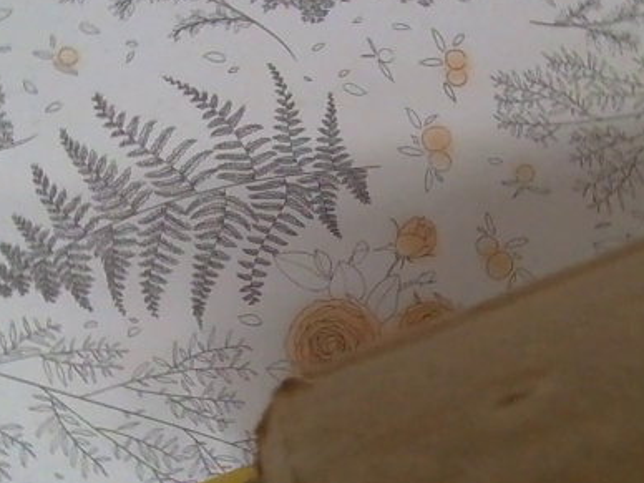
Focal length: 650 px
<question>What's the distance from my viewpoint to the surface at (128, 151)? Roughly is fine.</question>
<answer>26 centimeters</answer>
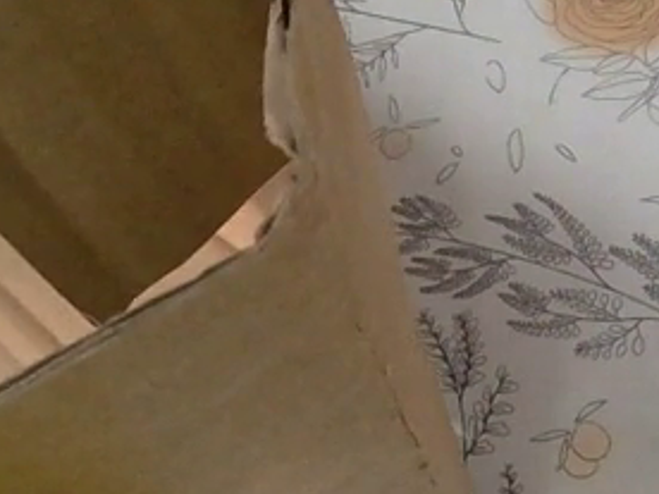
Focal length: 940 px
<question>What's the distance from my viewpoint to the surface at (540, 115)? Roughly is fine.</question>
<answer>25 centimeters</answer>
